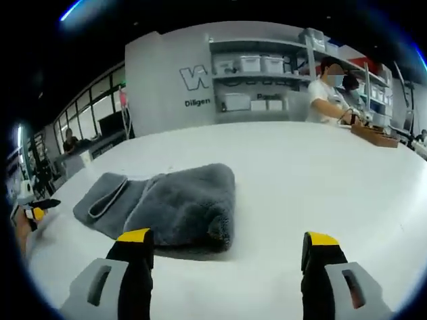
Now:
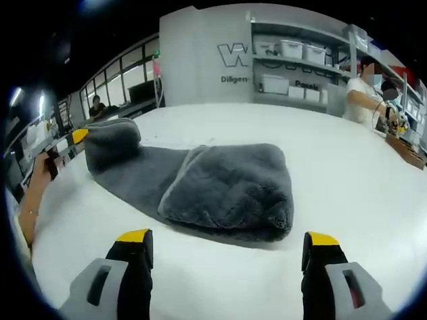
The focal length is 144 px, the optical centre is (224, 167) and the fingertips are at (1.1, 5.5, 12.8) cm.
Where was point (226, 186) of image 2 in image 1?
[173, 208]
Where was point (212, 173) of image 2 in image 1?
[163, 198]
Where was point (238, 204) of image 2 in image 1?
[182, 223]
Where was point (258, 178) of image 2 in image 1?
[198, 198]
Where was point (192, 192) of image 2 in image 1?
[147, 216]
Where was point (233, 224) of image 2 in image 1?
[180, 240]
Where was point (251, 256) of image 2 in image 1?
[203, 269]
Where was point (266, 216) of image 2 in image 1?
[206, 231]
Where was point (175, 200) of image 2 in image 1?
[134, 225]
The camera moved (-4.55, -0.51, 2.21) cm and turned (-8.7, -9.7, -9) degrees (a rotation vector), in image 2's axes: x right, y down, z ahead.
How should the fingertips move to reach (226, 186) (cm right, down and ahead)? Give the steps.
Match in image 1: (173, 208)
Lens distortion: too large to triangulate
Depth ≈ 17.9 cm
Right of the camera = (x − centre x) × depth / focal length = (226 − 224) × 17.9 / 144 = 0.2 cm
Down from the camera = (y − centre y) × depth / focal length = (186 − 167) × 17.9 / 144 = 2.4 cm
From the fingertips = (right, down, depth) − fingertips = (0.2, 2.4, 17.9) − (1.1, 5.5, 12.8) = (-0.9, -3.1, 5.1) cm
Would the fingertips close on that exact spot? no
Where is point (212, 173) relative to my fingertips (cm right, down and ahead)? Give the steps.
Match in image 1: (163, 198)
Lens distortion: too large to triangulate
Depth ≈ 20.5 cm
Right of the camera = (x − centre x) × depth / focal length = (212 − 224) × 20.5 / 144 = -1.7 cm
Down from the camera = (y − centre y) × depth / focal length = (173 − 167) × 20.5 / 144 = 0.9 cm
From the fingertips = (right, down, depth) − fingertips = (-1.7, 0.9, 20.5) − (1.1, 5.5, 12.8) = (-2.8, -4.6, 7.7) cm
Would the fingertips close on that exact spot? no
